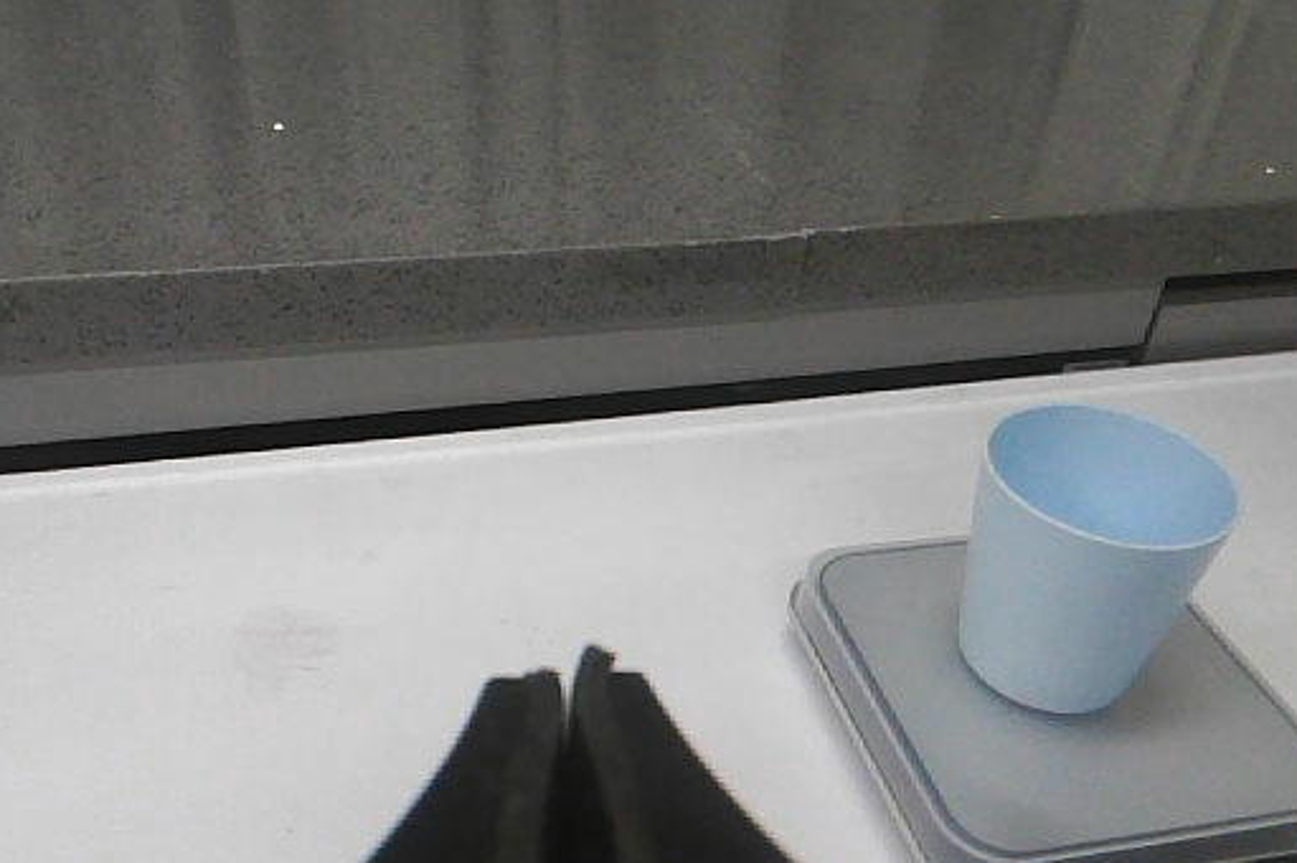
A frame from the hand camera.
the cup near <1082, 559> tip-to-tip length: 10.2 cm
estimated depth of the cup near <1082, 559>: 37.0 cm
